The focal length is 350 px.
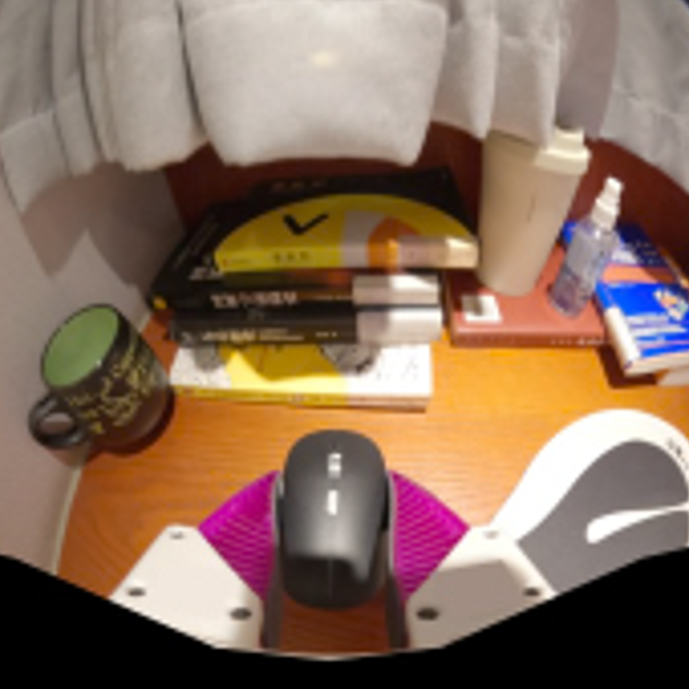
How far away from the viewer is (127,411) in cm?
21.6

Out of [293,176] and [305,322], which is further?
[293,176]

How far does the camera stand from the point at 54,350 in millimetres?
199

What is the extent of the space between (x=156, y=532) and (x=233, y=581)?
0.634 ft

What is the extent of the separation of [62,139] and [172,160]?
15.7 cm

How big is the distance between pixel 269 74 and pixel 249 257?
0.178 meters

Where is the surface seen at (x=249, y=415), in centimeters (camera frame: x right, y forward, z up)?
(-7.6, 27.4, -5.7)

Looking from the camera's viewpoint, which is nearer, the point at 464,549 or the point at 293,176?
the point at 464,549

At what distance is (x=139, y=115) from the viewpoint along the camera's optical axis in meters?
0.109

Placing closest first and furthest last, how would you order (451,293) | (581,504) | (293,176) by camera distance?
(581,504)
(451,293)
(293,176)

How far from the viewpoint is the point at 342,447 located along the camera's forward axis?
140 millimetres

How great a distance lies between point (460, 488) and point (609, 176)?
392mm

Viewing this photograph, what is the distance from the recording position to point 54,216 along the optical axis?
20.2 cm

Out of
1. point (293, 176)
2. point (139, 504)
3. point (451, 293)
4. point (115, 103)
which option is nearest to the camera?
point (115, 103)

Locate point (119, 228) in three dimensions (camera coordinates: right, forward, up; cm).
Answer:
(-22.7, 29.3, 11.7)

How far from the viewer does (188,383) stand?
27.3 centimetres

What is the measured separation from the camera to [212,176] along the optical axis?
0.361 m

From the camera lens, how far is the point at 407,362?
262mm

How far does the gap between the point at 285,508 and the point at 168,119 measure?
0.170 m

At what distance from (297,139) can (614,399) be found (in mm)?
324

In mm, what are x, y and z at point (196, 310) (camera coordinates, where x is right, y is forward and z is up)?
(-122, 276, 28)

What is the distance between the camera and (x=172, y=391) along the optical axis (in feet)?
0.955

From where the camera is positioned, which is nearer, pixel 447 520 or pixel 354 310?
pixel 447 520
